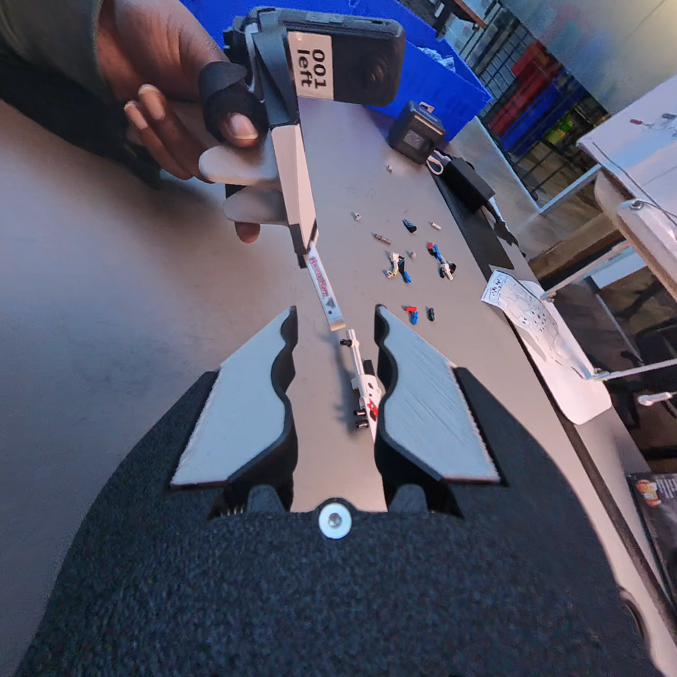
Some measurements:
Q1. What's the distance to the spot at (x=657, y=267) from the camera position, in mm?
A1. ~308 mm

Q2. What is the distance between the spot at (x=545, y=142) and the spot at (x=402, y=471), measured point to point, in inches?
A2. ~214.4 in

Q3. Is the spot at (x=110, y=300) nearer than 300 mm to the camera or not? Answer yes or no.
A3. Yes

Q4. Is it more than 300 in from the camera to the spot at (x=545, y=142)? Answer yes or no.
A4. No

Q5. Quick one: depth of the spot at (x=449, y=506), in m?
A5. ~0.062 m

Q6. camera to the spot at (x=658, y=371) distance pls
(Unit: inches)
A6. ~64.9 in

